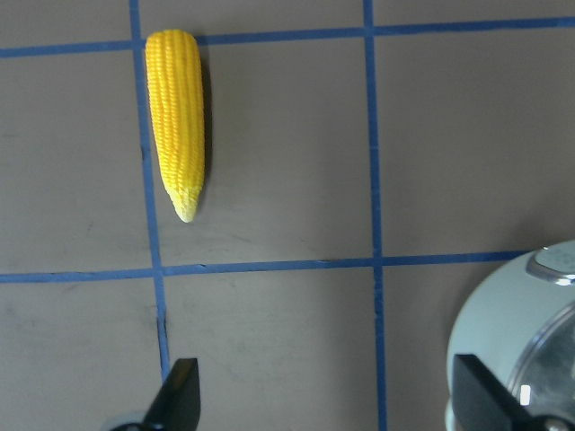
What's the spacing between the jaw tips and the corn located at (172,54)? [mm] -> 333 mm.
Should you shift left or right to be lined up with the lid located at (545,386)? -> Right.
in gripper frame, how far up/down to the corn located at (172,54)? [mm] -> Up: 185 mm.
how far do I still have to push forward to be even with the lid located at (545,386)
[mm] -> 232 mm.
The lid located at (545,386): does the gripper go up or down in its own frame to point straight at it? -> Down.
